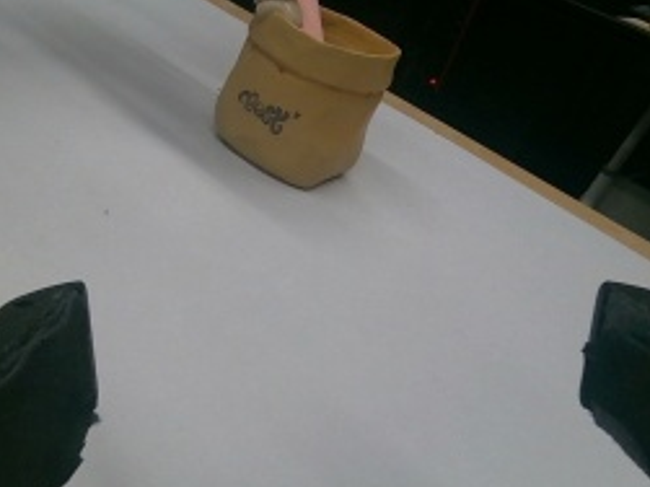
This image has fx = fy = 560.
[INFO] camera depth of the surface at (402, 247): 29.1 cm
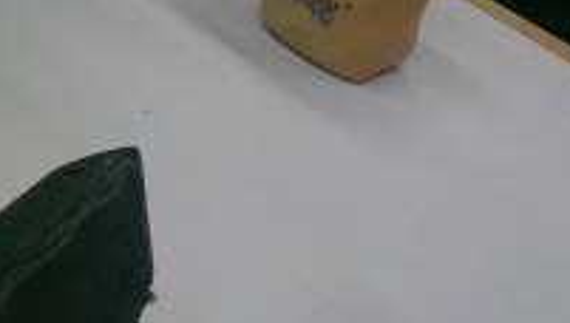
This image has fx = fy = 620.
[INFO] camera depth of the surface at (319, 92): 29.7 cm
